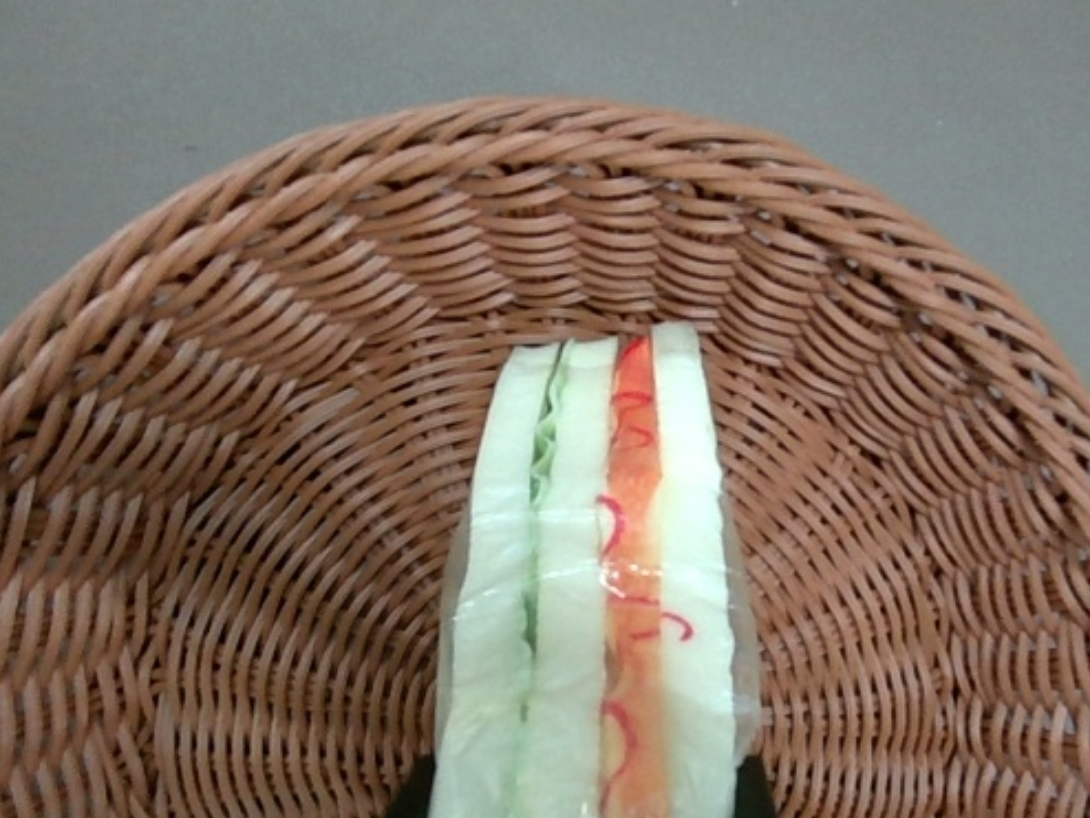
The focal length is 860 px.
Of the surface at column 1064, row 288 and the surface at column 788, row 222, the surface at column 788, row 222 is higher.
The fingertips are 8.1 centimeters off the work surface.
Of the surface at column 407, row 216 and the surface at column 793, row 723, the surface at column 407, row 216 is higher.
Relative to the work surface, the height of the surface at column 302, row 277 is 3.9 centimeters.
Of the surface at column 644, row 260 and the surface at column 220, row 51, the surface at column 220, row 51 is lower.
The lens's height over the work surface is 24.0 centimeters.
